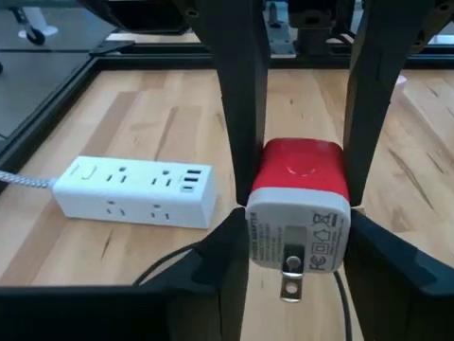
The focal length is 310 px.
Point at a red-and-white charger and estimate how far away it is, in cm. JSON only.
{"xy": [298, 223], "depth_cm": 9.3}
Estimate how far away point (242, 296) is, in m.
0.085
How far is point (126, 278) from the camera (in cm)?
23.7
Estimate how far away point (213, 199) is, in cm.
28.8
